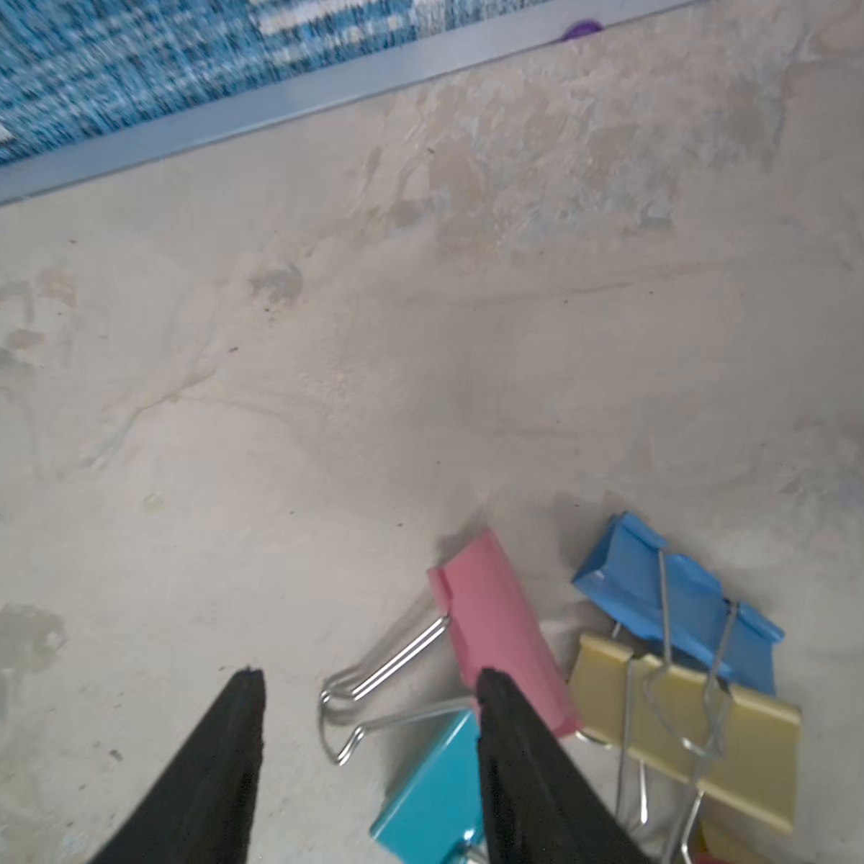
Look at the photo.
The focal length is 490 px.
Is the pink clip at pixel (502, 636) still farther away than 8 cm along the line the tool tip is pointing? True or false?
False

am I lined up on the pink clip at pixel (502, 636) to within 2.9 cm
True or false?
False

